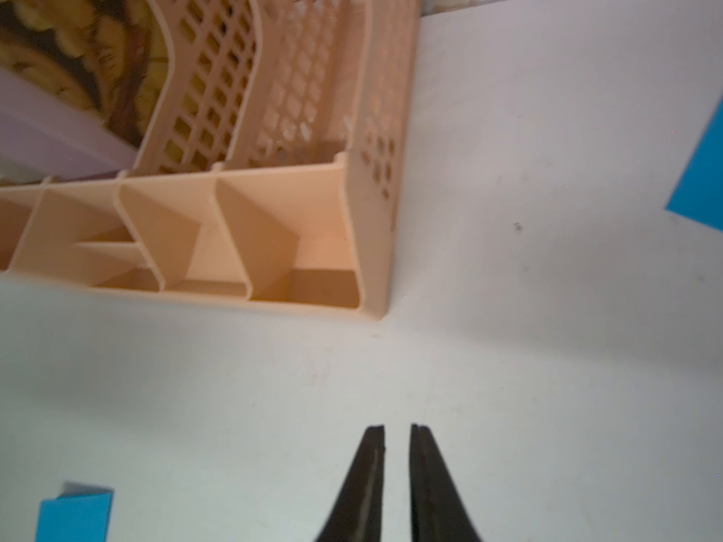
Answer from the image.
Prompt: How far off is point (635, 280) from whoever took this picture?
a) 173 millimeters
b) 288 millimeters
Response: a

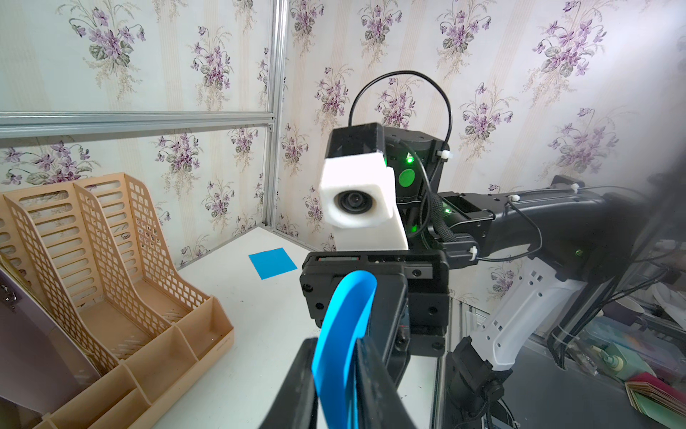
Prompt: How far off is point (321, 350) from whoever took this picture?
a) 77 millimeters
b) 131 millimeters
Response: a

